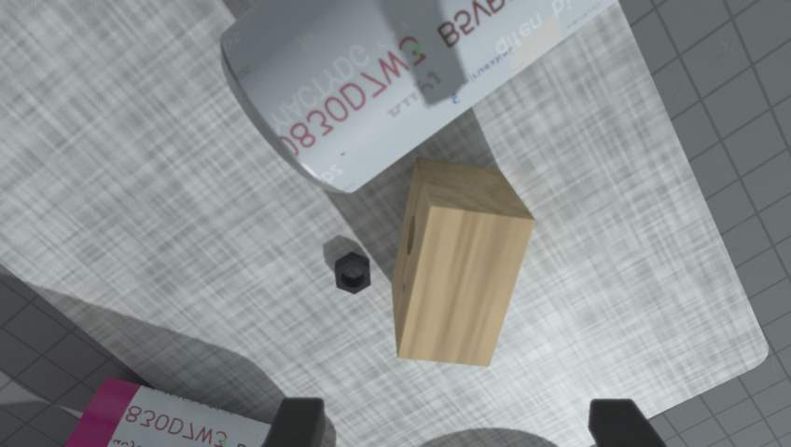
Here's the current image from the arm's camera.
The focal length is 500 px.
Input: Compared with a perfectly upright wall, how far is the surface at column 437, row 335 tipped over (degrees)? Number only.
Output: 90
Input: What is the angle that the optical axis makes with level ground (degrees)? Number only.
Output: 64
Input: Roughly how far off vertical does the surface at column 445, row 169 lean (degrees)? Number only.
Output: 0
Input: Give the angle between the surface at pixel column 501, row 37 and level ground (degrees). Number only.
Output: 28
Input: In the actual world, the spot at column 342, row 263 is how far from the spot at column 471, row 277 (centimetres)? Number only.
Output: 7.0
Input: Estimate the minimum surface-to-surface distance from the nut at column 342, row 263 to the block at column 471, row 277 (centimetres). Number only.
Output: 1.0
